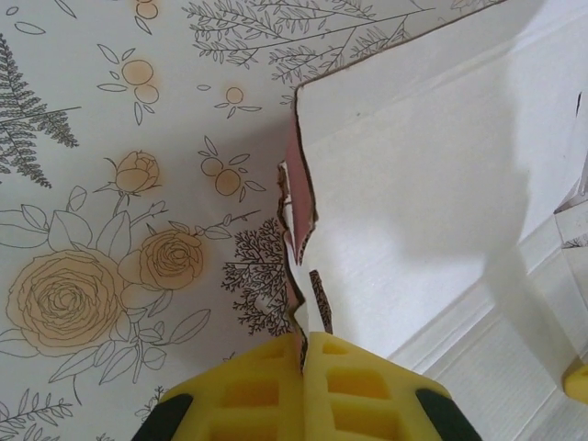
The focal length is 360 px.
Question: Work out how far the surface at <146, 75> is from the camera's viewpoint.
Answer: 15.7 cm

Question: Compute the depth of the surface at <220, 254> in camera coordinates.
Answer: 16.4 cm

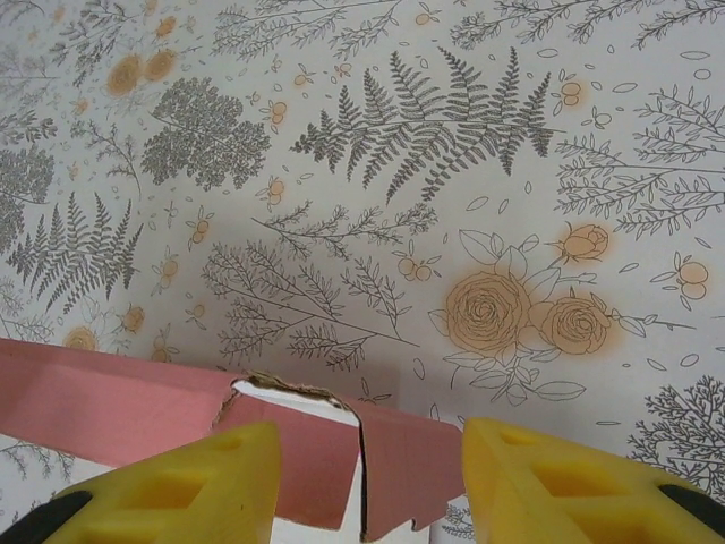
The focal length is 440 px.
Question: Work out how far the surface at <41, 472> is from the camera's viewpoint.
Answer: 30.6 cm

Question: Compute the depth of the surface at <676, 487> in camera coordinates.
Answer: 6.2 cm

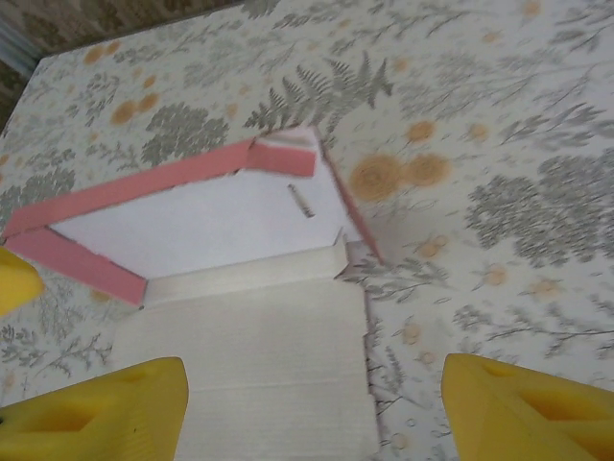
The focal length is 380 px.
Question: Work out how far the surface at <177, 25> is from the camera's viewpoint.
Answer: 53.0 cm

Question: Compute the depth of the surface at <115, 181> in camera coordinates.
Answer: 22.3 cm

